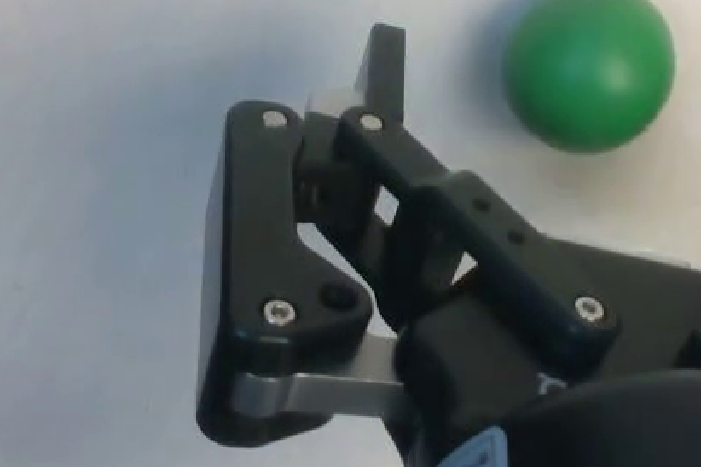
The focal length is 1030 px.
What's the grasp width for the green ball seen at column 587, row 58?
My estimate is 0.042 m.

